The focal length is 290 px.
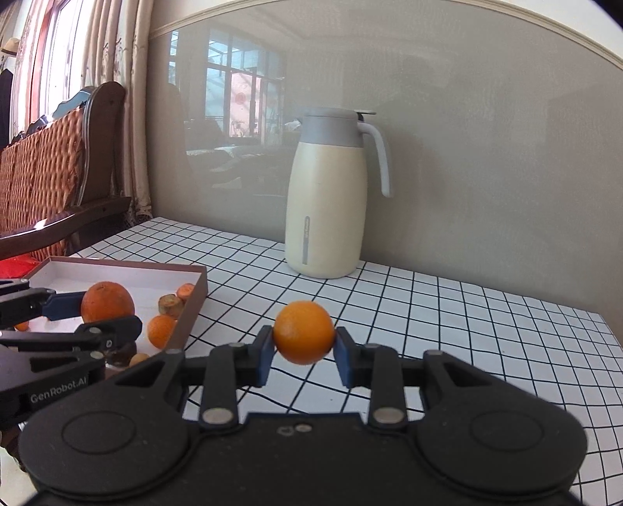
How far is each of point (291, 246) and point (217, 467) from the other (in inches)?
17.83

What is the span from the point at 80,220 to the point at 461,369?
0.768 m

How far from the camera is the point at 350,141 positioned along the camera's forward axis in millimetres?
400

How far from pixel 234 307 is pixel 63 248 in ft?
1.999

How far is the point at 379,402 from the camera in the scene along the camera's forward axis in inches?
2.50

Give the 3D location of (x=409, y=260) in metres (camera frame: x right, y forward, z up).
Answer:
(0.206, 0.546, 0.011)

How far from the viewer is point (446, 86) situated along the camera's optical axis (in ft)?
1.293

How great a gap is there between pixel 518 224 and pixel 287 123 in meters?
0.492

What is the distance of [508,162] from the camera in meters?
0.400

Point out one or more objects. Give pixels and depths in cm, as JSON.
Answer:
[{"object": "smaller orange", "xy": [303, 332], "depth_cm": 13.3}]

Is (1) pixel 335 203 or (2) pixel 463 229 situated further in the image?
(2) pixel 463 229

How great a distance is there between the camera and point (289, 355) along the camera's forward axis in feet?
0.441

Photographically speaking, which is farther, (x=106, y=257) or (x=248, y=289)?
(x=106, y=257)

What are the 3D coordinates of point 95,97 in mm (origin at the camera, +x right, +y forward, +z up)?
(-544, 513, 438)

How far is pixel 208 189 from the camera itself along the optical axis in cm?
67.2

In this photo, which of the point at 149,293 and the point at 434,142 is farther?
the point at 434,142

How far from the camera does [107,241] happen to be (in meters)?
0.568

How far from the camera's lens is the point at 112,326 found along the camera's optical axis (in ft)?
0.504
